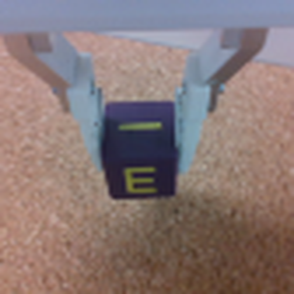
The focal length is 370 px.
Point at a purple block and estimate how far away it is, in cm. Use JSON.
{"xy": [141, 152], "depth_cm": 17.3}
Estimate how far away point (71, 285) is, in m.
0.209
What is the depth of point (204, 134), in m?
0.274
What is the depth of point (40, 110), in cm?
29.8
